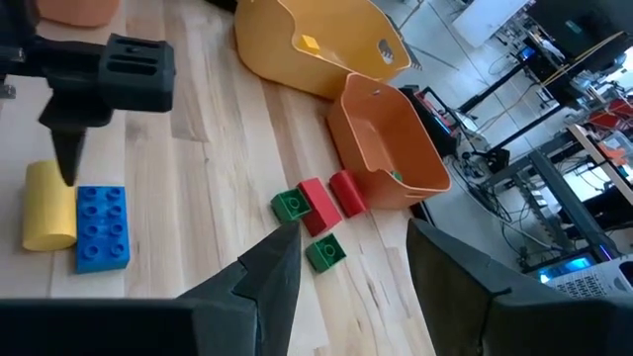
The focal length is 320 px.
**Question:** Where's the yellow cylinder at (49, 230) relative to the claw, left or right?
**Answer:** Left

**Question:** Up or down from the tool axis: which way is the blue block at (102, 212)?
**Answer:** Down

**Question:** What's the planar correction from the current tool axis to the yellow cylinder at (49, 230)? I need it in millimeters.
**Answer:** Left: 194 mm and down: 52 mm

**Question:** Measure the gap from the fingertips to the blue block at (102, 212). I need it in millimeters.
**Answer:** ~226 mm

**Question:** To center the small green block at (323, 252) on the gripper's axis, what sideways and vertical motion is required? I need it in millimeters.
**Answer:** Left: 9 mm and down: 141 mm

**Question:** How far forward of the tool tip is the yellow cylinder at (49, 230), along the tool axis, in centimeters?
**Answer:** ~9 cm

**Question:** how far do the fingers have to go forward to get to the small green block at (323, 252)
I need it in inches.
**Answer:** ~8 in

